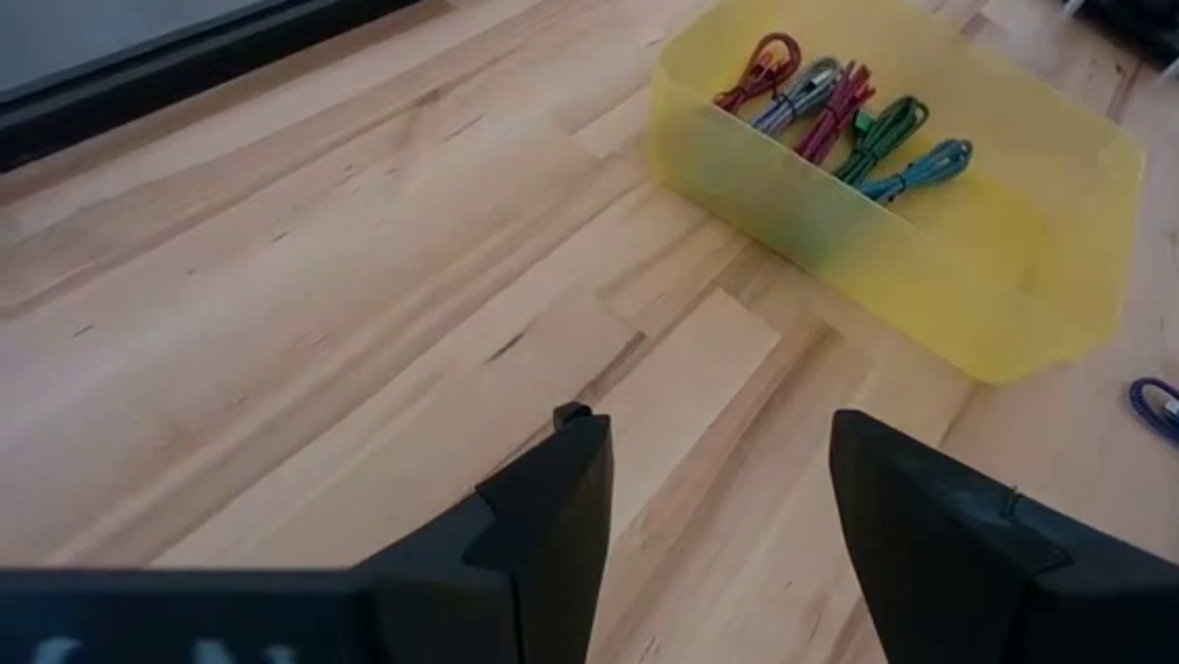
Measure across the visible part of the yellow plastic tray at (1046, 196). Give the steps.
True size: about 25.6 cm
Edges: (688, 28), (1120, 298)
Size in pixels = sqrt((1120 - 688)^2 + (298 - 28)^2) = 509 px
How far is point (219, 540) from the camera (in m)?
0.239
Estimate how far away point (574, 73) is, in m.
0.410
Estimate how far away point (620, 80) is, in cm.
41.8
